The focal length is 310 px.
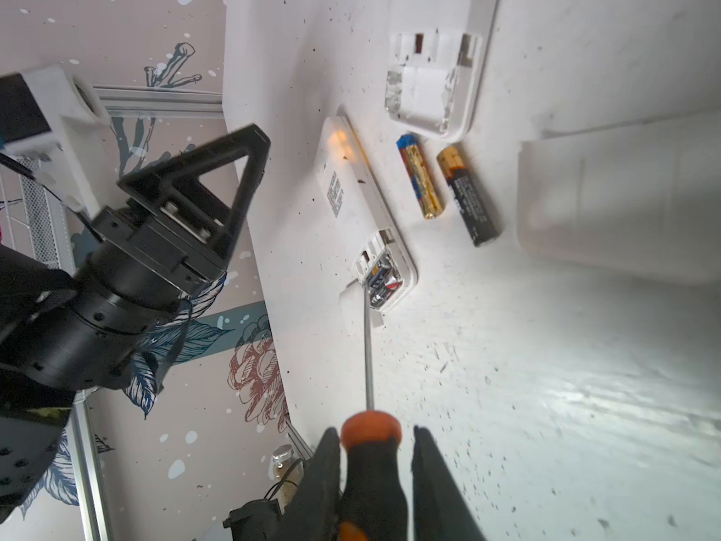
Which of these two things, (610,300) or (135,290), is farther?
(135,290)

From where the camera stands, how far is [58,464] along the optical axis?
0.61 metres

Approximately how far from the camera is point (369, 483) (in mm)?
80

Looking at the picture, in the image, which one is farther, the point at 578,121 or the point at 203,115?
the point at 203,115

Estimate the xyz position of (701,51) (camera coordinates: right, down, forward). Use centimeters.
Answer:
(7.9, -4.8, 6.7)

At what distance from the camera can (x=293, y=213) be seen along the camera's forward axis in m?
0.38

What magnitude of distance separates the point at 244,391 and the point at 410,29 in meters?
0.78

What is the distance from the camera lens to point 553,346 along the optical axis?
0.11 meters

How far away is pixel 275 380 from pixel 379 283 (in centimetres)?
66.8

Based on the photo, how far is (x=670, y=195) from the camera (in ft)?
0.25

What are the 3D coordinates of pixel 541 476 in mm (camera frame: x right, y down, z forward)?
(79, 83, 131)

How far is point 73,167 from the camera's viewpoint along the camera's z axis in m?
0.19

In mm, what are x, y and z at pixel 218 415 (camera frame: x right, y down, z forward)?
(-318, 307, 723)

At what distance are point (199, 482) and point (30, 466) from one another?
0.59 metres

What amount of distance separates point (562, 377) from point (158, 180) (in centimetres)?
21.4

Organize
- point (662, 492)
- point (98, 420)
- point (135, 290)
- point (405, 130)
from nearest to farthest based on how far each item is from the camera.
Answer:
point (662, 492) → point (405, 130) → point (135, 290) → point (98, 420)

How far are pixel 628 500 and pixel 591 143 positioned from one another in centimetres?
11.2

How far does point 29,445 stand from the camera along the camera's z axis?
20.8 cm

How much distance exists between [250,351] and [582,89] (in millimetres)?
783

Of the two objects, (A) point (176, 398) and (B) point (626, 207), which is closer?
(B) point (626, 207)

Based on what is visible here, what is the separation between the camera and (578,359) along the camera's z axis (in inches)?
4.20

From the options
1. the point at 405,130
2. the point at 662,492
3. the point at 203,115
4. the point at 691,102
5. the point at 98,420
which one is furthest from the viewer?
the point at 203,115

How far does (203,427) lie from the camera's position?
27.95 inches
